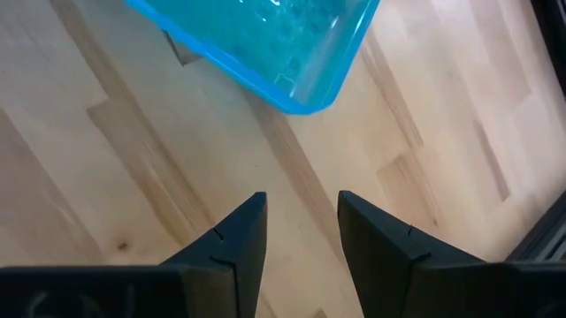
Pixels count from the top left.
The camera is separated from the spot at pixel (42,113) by 6 inches.
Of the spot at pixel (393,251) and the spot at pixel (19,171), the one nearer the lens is the spot at pixel (393,251).
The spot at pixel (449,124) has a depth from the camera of 10 inches.
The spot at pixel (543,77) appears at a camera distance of 12 inches.
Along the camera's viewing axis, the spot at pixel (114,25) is 6 inches out.
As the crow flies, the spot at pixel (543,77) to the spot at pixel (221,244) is 16 inches.
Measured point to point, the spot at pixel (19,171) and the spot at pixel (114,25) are 4 inches apart.
